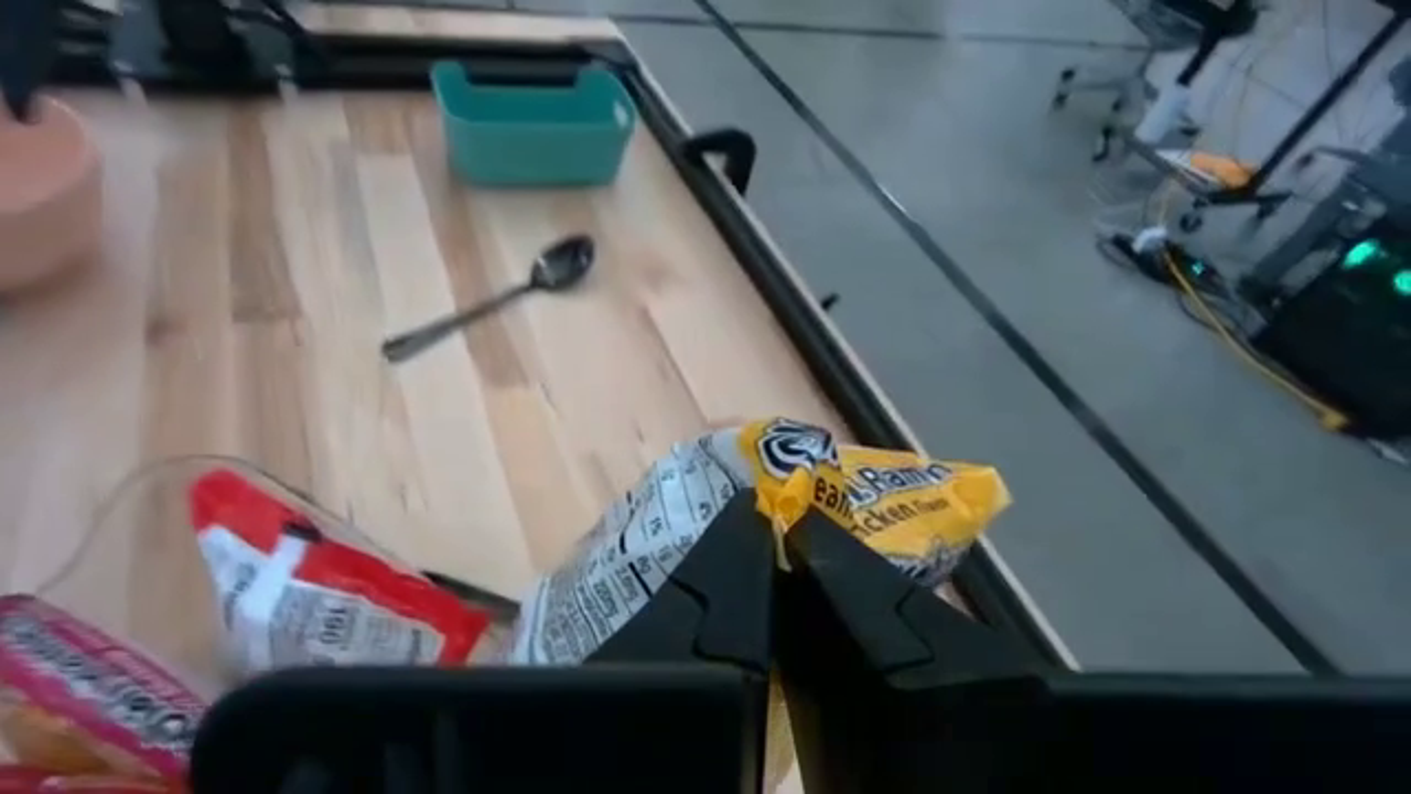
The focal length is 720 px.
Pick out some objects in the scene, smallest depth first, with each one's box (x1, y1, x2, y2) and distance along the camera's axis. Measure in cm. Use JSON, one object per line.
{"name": "red snack package", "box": [0, 596, 205, 781], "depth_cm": 19.6}
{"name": "red snack package", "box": [190, 470, 489, 673], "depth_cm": 21.9}
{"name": "pink bowl", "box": [0, 97, 101, 291], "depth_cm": 43.0}
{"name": "black spoon", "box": [381, 236, 595, 364], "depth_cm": 51.3}
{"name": "teal plastic container", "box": [432, 62, 635, 187], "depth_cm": 56.8}

